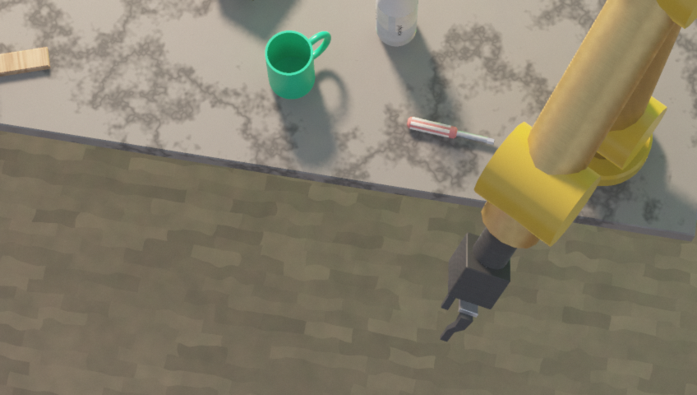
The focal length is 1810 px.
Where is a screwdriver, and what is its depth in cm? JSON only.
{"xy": [445, 130], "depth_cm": 247.4}
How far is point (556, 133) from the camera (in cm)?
203.2
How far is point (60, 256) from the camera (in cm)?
329.5
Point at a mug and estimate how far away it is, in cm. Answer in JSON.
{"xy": [293, 62], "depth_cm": 252.2}
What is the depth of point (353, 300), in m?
3.263
